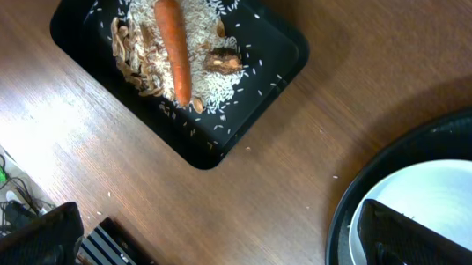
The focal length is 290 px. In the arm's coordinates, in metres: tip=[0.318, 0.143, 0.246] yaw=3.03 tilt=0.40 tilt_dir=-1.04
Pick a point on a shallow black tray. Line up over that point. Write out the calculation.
Shallow black tray: pixel (90, 4)
Going straight down, the gripper lands at: (274, 115)
Gap right in the image ≈ -0.240 m
Gap up in the image ≈ 0.137 m
Image right, in the arm's axes = (cos(yaw), sin(yaw)) = (cos(3.03), sin(3.03)) = (-0.994, 0.111)
Image up, in the arm's axes = (-sin(yaw), cos(yaw)) = (-0.111, -0.994)
Move = gap right * image right + gap up * image up = -0.240 * (-0.994, 0.111) + 0.137 * (-0.111, -0.994) = (0.223, -0.163) m
New position = tip + move = (0.318, 0.143) + (0.223, -0.163) = (0.541, -0.020) m
Distance to move = sqrt(0.223^2 + (-0.163)^2) = 0.276 m
Lined up before moving (within 0.02 m)? 0.276 >= 0.02, so no
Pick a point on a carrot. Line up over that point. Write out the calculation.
Carrot: pixel (167, 11)
Going straight down, the gripper lands at: (274, 115)
Gap right in the image ≈ -0.119 m
Gap up in the image ≈ 0.117 m
Image right, in the arm's axes = (cos(yaw), sin(yaw)) = (cos(3.03), sin(3.03)) = (-0.994, 0.111)
Image up, in the arm's axes = (-sin(yaw), cos(yaw)) = (-0.111, -0.994)
Move = gap right * image right + gap up * image up = -0.119 * (-0.994, 0.111) + 0.117 * (-0.111, -0.994) = (0.105, -0.130) m
New position = tip + move = (0.318, 0.143) + (0.105, -0.130) = (0.423, 0.013) m
Distance to move = sqrt(0.105^2 + (-0.130)^2) = 0.167 m
Lined up before moving (within 0.02 m)? 0.167 >= 0.02, so no
